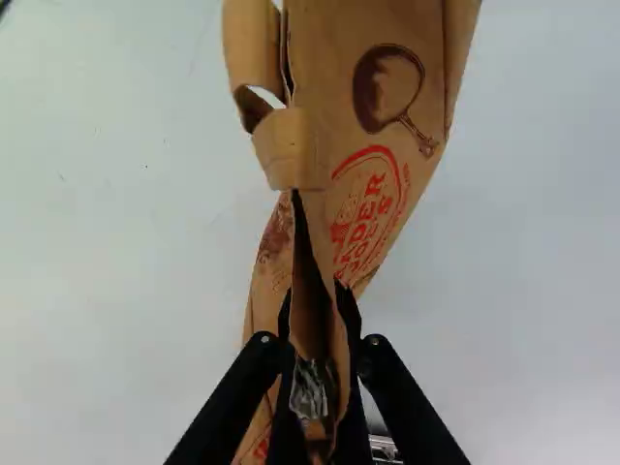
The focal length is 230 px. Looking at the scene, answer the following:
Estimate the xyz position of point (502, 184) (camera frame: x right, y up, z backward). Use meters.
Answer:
(0.386, 0.124, -0.479)

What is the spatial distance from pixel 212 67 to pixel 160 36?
0.107m

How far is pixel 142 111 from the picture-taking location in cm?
43.8

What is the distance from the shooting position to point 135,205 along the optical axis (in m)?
0.483

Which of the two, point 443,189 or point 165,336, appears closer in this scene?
point 443,189

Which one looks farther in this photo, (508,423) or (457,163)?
(508,423)

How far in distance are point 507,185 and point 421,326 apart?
365 millimetres

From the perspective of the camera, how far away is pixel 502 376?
59.4 centimetres

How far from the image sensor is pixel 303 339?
0.122 meters

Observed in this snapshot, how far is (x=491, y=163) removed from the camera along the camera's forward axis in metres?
0.469

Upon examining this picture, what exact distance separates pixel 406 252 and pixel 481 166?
23.2cm

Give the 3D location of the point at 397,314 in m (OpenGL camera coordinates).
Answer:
(0.188, -0.170, -0.551)

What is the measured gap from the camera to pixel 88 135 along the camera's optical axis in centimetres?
44.7

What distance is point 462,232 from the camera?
50.4 centimetres

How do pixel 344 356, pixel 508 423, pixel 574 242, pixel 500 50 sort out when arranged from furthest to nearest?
pixel 508 423, pixel 574 242, pixel 500 50, pixel 344 356

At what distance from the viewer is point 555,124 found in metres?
0.451

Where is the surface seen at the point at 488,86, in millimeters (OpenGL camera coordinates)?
(327, 301, -433)

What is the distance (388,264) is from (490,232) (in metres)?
0.233

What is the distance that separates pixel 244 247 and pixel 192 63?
361mm

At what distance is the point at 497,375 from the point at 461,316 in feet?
0.706

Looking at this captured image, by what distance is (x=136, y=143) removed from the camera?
0.453m

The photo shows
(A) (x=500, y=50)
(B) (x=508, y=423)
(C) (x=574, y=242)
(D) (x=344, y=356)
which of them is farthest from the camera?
(B) (x=508, y=423)
